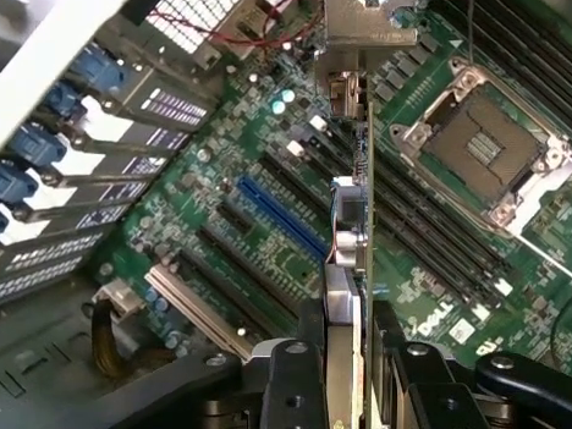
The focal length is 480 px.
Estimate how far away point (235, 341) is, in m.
0.301
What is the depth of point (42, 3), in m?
0.331
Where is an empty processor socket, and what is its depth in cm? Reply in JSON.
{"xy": [487, 147], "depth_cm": 29.7}
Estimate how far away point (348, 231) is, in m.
0.152
